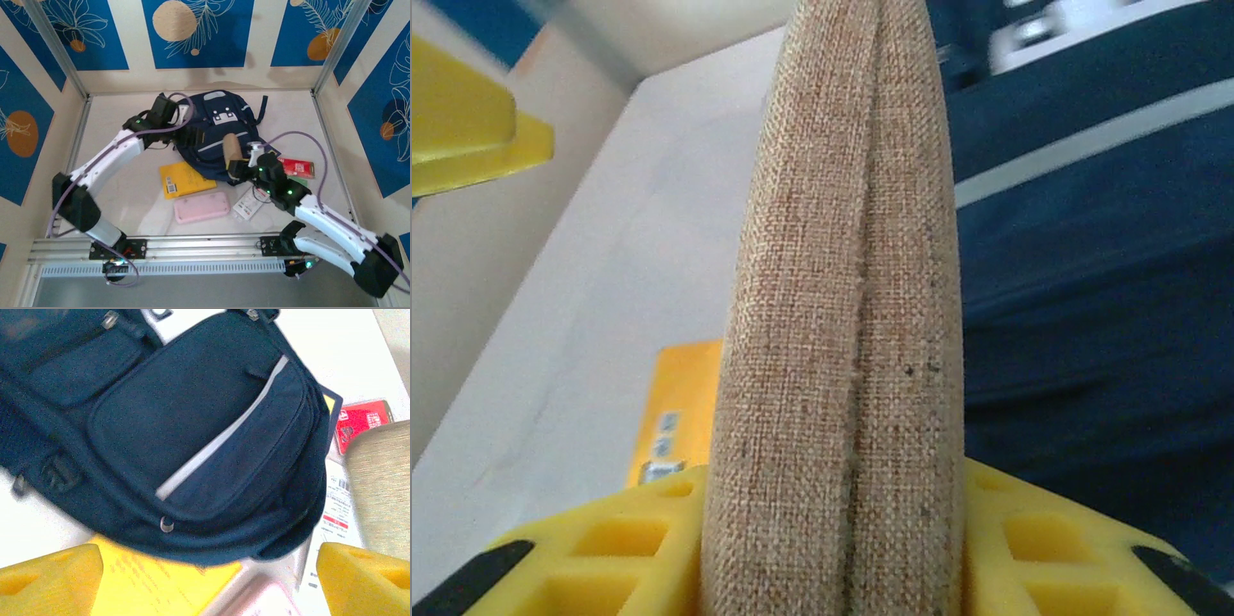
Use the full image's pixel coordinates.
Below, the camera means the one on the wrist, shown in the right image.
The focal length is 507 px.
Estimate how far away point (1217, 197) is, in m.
0.178
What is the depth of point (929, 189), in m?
0.067
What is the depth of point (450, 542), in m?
0.462
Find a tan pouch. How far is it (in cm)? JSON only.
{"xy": [842, 256], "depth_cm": 6.4}
